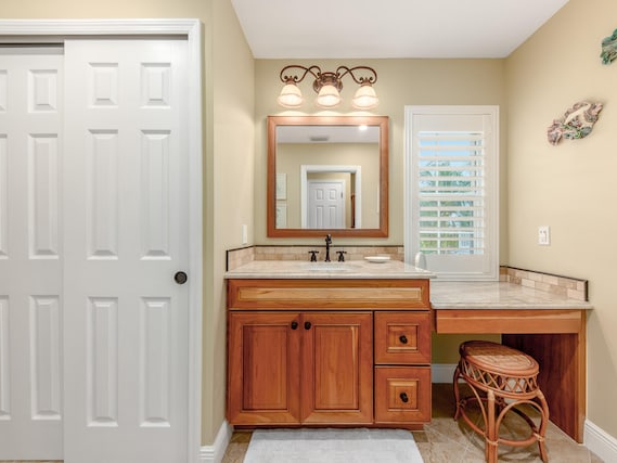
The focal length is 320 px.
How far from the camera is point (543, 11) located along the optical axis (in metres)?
1.95

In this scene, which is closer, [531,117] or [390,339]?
[390,339]

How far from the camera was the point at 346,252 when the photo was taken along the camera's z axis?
2.49 metres

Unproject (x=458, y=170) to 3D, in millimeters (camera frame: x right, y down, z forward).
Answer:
(1139, -462, 2457)

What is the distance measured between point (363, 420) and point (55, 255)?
5.99 ft

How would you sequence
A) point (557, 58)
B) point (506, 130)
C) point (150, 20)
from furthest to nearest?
point (506, 130)
point (557, 58)
point (150, 20)

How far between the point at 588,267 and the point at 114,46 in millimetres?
2692

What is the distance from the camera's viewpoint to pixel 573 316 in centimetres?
174

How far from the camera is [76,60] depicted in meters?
1.57

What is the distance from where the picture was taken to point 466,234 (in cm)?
246

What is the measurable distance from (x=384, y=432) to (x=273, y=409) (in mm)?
656

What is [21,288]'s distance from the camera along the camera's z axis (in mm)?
1615

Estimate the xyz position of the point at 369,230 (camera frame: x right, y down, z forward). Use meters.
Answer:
(0.47, -0.01, 2.48)

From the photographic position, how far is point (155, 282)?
5.19 feet

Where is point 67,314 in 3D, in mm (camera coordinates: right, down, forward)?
(-1180, 409, 1584)

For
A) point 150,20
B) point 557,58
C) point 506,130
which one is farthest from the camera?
point 506,130

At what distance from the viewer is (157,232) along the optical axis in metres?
1.59

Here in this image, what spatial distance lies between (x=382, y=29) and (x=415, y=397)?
2.27m

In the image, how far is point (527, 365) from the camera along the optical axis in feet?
5.42

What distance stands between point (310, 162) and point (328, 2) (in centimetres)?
99

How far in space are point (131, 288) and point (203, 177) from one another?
0.65 metres

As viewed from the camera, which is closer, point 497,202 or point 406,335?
point 406,335

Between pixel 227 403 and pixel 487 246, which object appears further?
pixel 487 246
